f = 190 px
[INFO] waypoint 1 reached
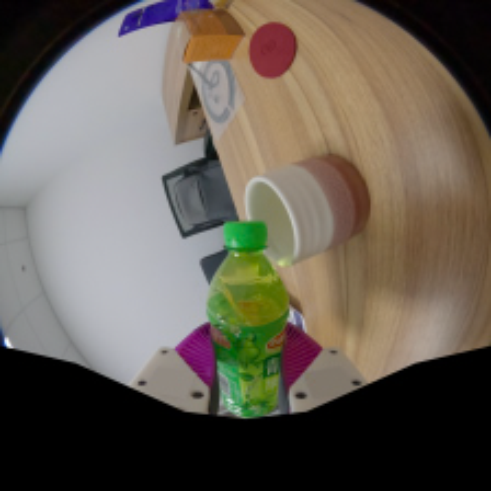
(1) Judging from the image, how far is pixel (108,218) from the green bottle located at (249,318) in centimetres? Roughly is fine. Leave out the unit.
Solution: 161
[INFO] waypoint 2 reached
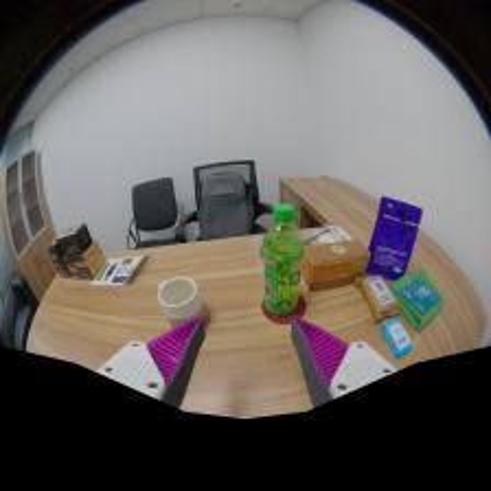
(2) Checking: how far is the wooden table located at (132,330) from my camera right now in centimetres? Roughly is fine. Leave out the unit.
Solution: 32
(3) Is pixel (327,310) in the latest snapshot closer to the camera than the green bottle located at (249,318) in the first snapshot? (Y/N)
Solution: N.
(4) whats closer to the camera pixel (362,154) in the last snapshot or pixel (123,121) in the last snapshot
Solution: pixel (362,154) in the last snapshot
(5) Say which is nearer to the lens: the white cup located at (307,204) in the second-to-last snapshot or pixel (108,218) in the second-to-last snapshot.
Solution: white cup located at (307,204) in the second-to-last snapshot
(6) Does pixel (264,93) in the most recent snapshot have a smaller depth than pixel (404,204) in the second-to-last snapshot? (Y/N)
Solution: N.
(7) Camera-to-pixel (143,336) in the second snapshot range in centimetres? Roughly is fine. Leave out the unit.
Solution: 31
